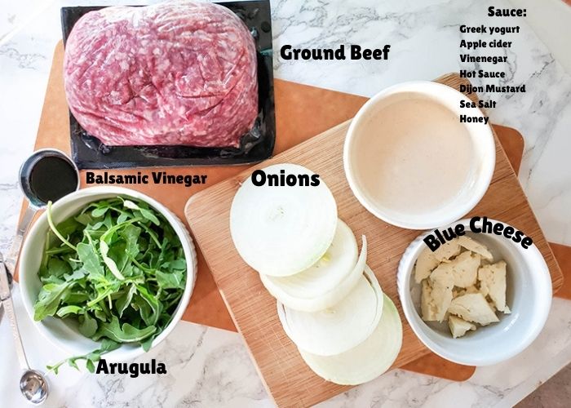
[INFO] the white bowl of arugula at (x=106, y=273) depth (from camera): 62.8 centimetres
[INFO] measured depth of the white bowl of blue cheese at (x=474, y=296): 64.7 centimetres
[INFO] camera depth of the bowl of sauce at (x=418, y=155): 64.9 centimetres
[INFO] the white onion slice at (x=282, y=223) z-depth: 65.5 centimetres
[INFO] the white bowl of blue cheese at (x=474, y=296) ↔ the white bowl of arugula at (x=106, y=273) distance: 25.0 centimetres
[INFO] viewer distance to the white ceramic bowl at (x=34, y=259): 64.5 centimetres
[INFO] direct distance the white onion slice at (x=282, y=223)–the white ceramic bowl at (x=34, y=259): 17.2 centimetres
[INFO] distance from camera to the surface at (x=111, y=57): 64.3 centimetres
